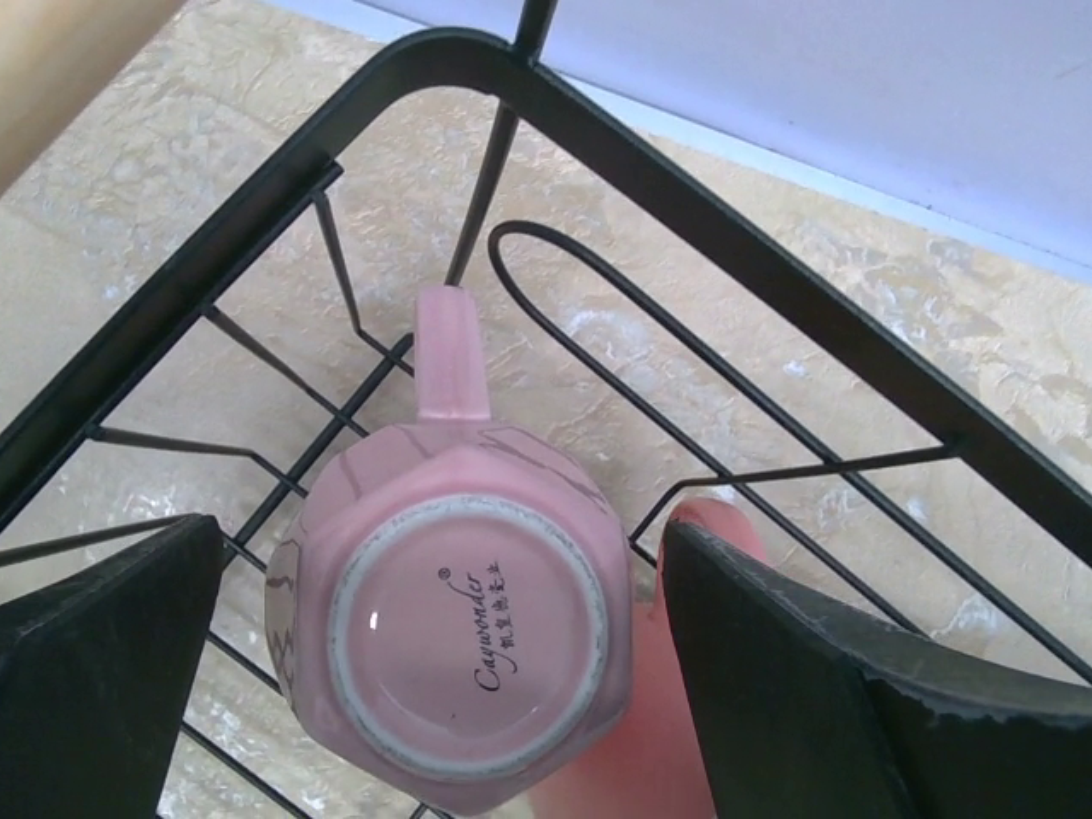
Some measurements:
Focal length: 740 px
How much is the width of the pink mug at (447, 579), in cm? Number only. 6.3
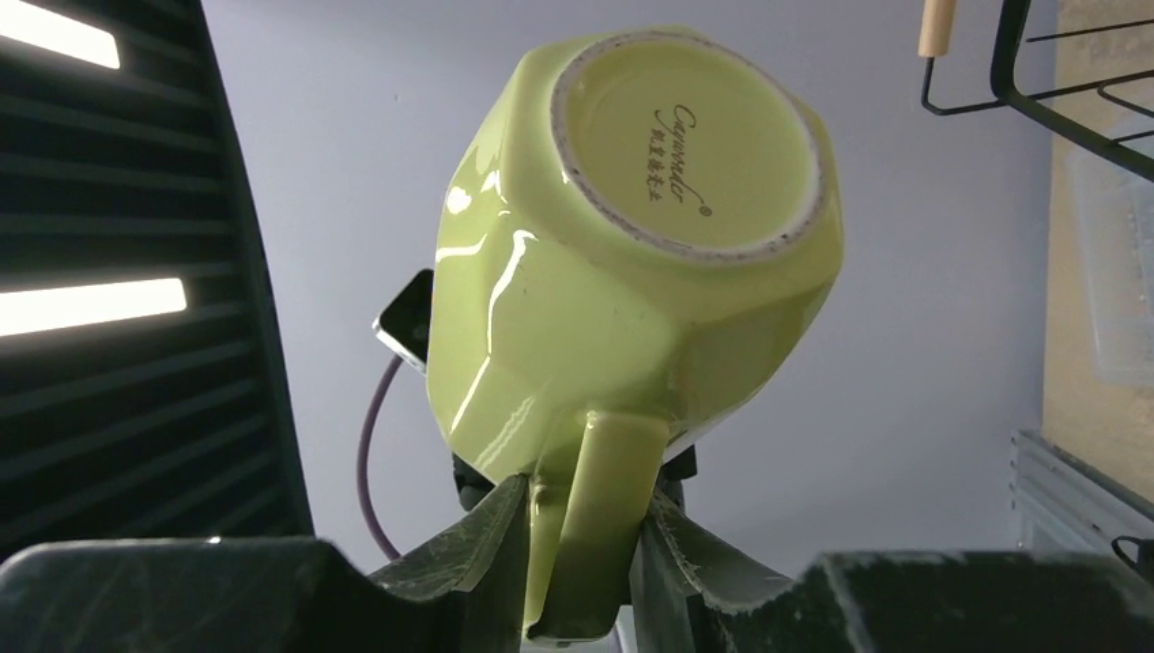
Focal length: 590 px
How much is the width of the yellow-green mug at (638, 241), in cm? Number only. 6.5
